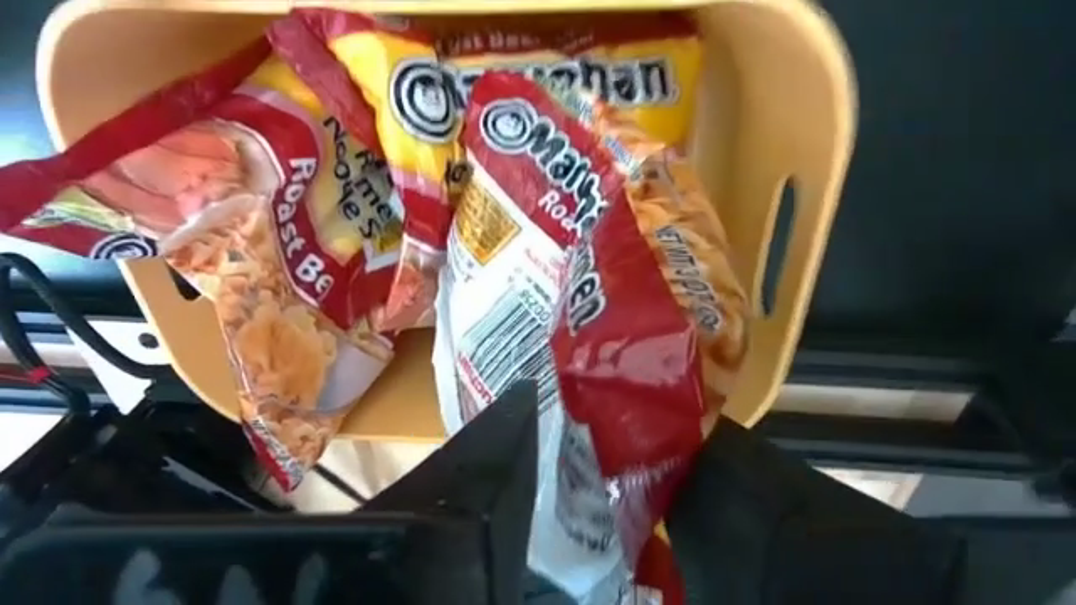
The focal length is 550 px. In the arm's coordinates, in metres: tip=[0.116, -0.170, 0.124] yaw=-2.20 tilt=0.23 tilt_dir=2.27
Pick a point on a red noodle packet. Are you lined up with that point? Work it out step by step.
Red noodle packet: at (580, 338)
Where the gripper would land: (593, 402)
Offset right in the picture ~ -0.003 m
Offset up in the picture ~ 0.030 m
Picture right, in the arm's axes = (cos(yaw), sin(yaw)) = (cos(-2.20), sin(-2.20)) = (-0.589, -0.808)
Picture up, in the arm's axes = (-sin(yaw), cos(yaw)) = (0.808, -0.589)
Move = offset right * picture right + offset up * picture up = -0.003 * (-0.589, -0.808) + 0.030 * (0.808, -0.589) = (0.026, -0.015) m
New position = tip + move = (0.116, -0.170) + (0.026, -0.015) = (0.142, -0.185) m
Distance to move = sqrt(0.026**2 + (-0.015)**2) = 0.030 m
Lined up (within 0.02 m)? 0.030 >= 0.02, so no
